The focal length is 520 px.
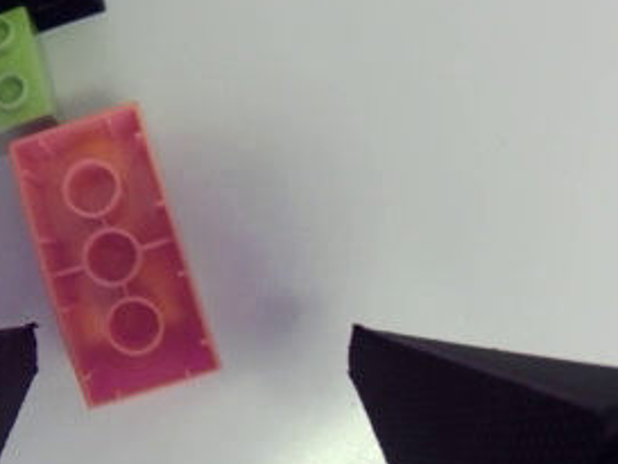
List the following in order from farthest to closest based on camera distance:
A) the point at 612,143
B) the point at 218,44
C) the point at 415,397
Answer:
1. the point at 612,143
2. the point at 218,44
3. the point at 415,397

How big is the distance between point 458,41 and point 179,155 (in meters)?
0.097

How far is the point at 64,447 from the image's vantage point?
0.119 m

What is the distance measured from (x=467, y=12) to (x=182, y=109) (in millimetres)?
101

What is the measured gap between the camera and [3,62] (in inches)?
3.98

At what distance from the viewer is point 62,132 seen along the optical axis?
0.322ft

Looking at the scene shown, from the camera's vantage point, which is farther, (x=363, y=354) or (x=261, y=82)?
(x=261, y=82)

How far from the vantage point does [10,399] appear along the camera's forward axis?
89 mm

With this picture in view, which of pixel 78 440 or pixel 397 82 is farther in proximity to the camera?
pixel 397 82

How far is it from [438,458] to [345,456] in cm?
6.4

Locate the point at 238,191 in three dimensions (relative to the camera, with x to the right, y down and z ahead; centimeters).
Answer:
(-1.8, -1.1, 13.4)

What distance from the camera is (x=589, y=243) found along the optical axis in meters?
0.167

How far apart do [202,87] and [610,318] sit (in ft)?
0.537

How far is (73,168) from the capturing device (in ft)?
0.333

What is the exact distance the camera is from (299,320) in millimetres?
137

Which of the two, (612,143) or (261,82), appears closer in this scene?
(261,82)

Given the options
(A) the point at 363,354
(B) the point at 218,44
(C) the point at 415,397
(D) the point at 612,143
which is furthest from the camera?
(D) the point at 612,143

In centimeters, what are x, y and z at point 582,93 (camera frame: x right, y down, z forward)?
(10.6, -4.9, 17.0)

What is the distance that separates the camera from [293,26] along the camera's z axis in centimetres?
14.1

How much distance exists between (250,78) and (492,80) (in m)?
0.081

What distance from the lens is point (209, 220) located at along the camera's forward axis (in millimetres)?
132

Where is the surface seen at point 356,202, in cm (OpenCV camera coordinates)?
(1.3, -0.8, 14.3)

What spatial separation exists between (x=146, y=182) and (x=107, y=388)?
4.7cm
